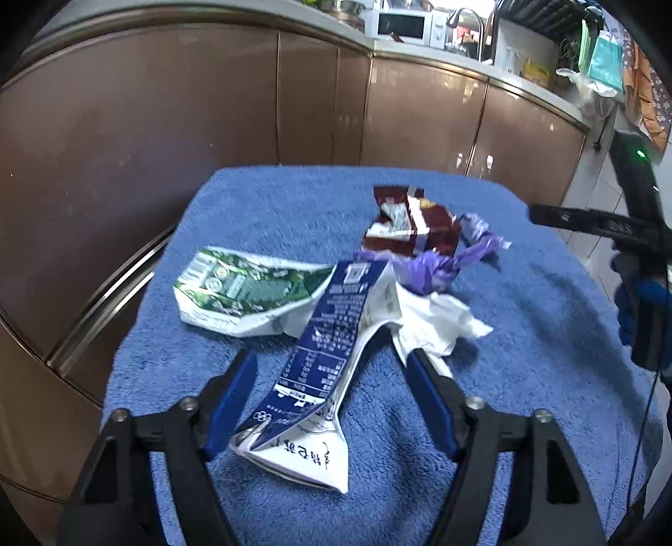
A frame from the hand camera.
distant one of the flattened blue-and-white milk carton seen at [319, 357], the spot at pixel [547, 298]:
the spot at pixel [547, 298]
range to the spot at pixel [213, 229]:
11 inches
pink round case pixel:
pink round case not found
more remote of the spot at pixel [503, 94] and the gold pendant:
not in the image
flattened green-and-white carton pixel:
[240, 290]
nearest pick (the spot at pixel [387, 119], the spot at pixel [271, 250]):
the spot at pixel [271, 250]
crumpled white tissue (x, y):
[437, 324]
